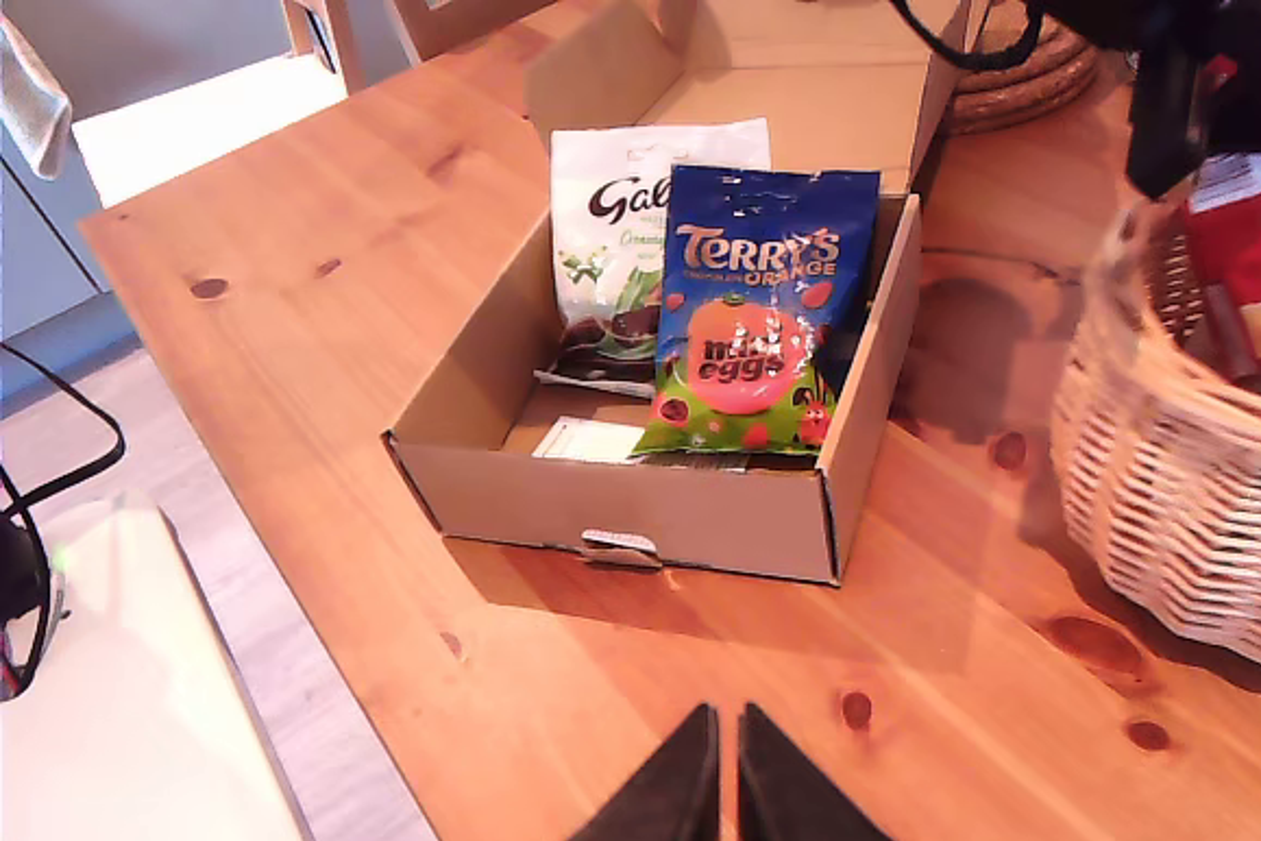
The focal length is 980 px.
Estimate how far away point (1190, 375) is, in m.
0.30
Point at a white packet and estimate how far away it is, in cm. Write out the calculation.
Pixel: (613, 173)
Edge pixels: (647, 396), (662, 128)
Apparent size = sqrt((662 - 647)^2 + (396 - 128)^2) = 268 px
True size ≈ 13.9 cm
Depth = focal length * true size / apparent size = 980 * 13.9 / 268 = 50.8 cm
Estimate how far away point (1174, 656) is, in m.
0.37
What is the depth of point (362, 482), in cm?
51.8
